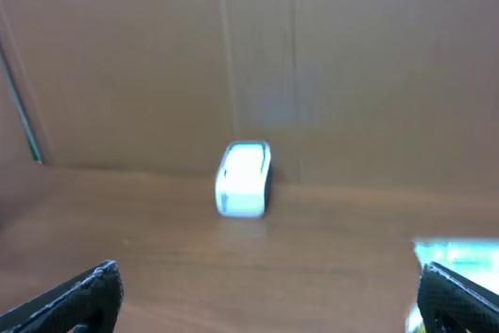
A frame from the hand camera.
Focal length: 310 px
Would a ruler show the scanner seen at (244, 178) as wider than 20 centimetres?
no

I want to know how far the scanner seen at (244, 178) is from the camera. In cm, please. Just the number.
54.5

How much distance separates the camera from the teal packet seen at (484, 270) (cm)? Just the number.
34.2

